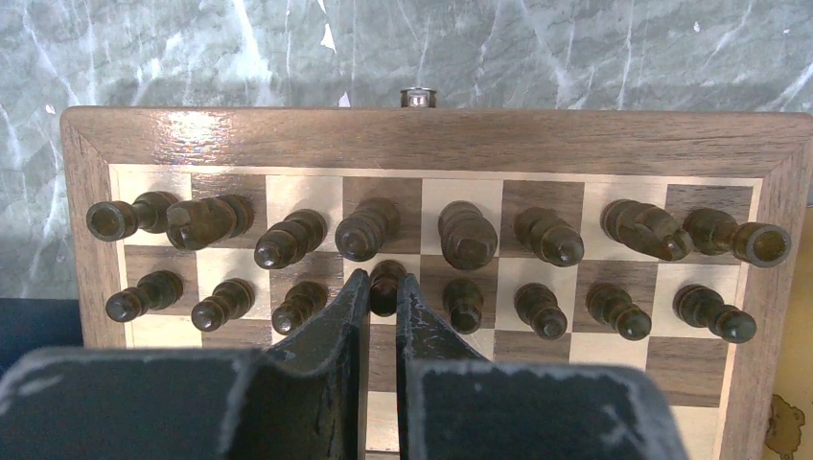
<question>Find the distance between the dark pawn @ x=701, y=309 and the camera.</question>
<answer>Approx. 148 mm</answer>
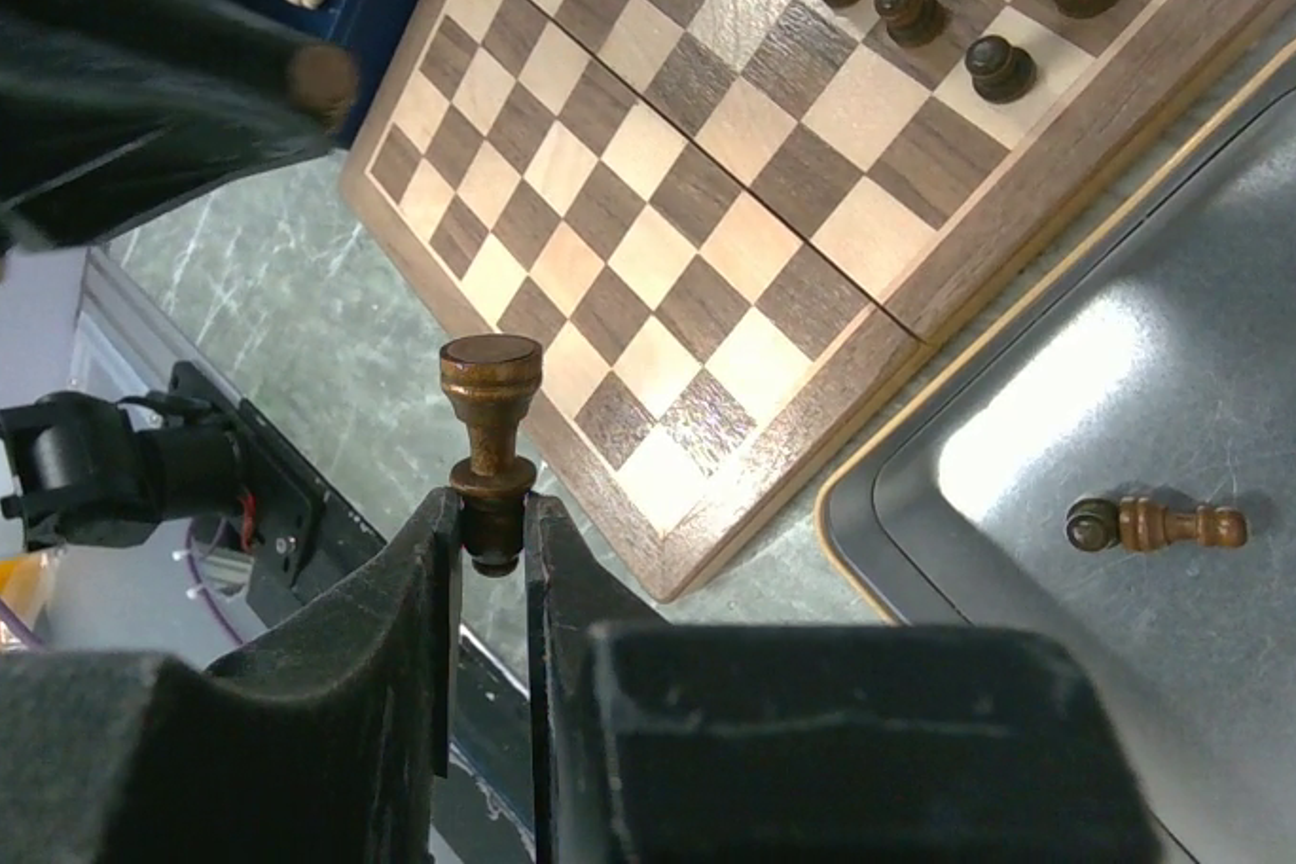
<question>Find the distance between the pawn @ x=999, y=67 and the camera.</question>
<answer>Approx. 220 mm</answer>
